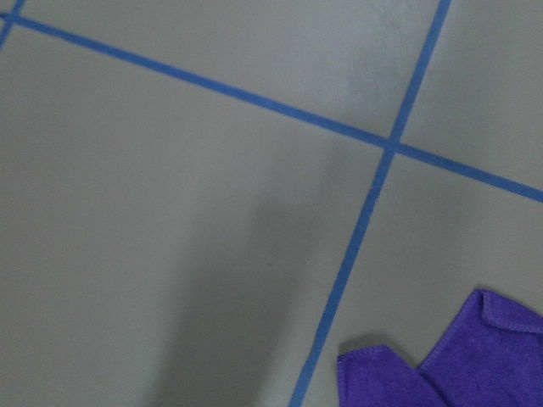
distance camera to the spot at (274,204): 0.377 m
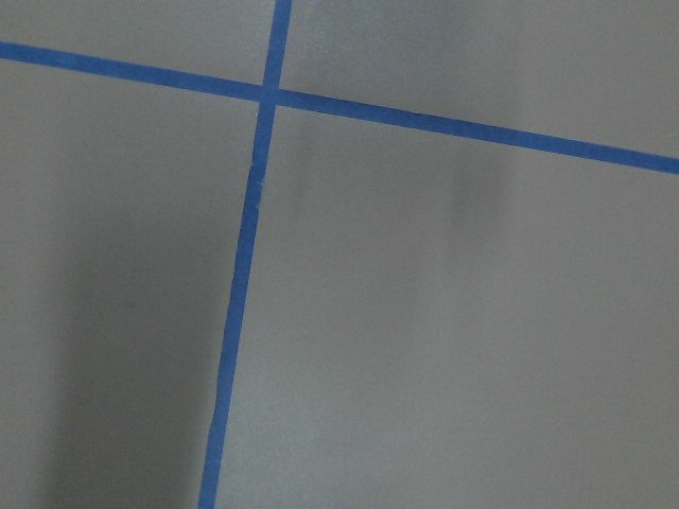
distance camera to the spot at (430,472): 0.318 m
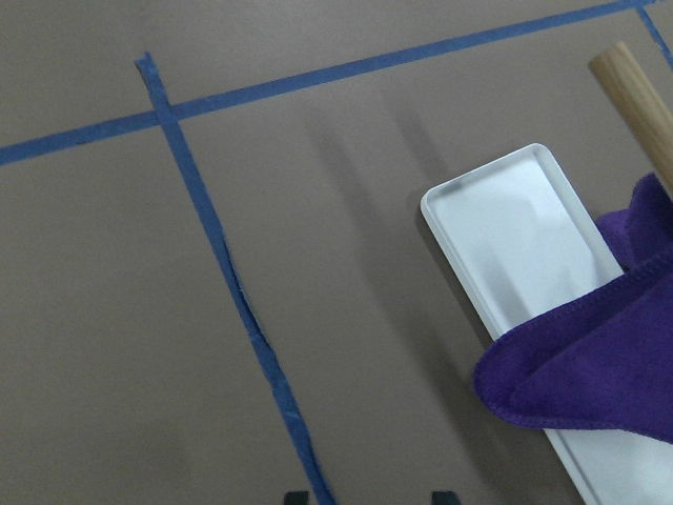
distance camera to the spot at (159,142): 0.276 m
